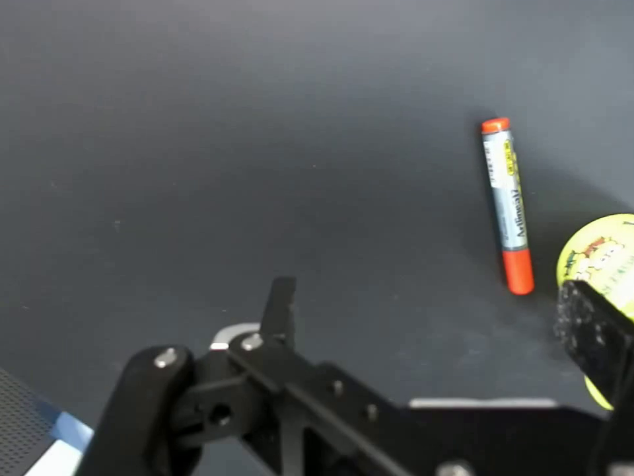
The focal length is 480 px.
> Which of the spot at (x=290, y=252) and the spot at (x=89, y=453) is the camera farther from? Reply in plain English.
Of the spot at (x=290, y=252) and the spot at (x=89, y=453), the one farther from the camera is the spot at (x=290, y=252).
> Quick one: depth of the spot at (x=370, y=338) in metres? Reply in plain English.
The z-distance from the camera to the spot at (x=370, y=338) is 0.401 metres.
> I want the one farther from the camera, the spot at (x=590, y=55) or the spot at (x=231, y=379). Reply in plain English.
Seen from the camera, of the spot at (x=590, y=55) and the spot at (x=231, y=379) the further one is the spot at (x=590, y=55).
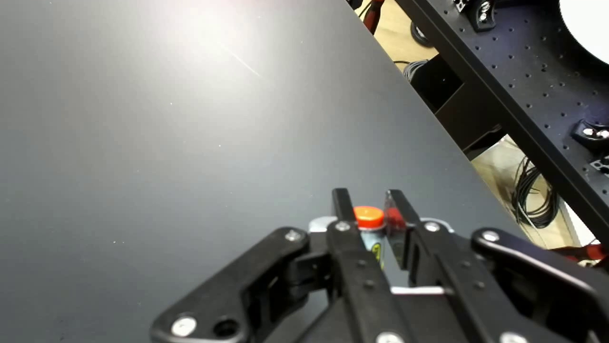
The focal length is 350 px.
> Which of the spot at (x=151, y=24) and the spot at (x=376, y=300) is the camera farther from? Reply in plain English.
Of the spot at (x=151, y=24) and the spot at (x=376, y=300), the one farther from the camera is the spot at (x=151, y=24).
> Quick one: depth of the spot at (x=548, y=34) in metres? Reply in plain English.
The z-distance from the camera to the spot at (x=548, y=34) is 0.444 metres.
> I want the one farther from the camera, the spot at (x=313, y=83) or the spot at (x=524, y=217). Reply in plain English.
Seen from the camera, of the spot at (x=313, y=83) and the spot at (x=524, y=217) the further one is the spot at (x=524, y=217).
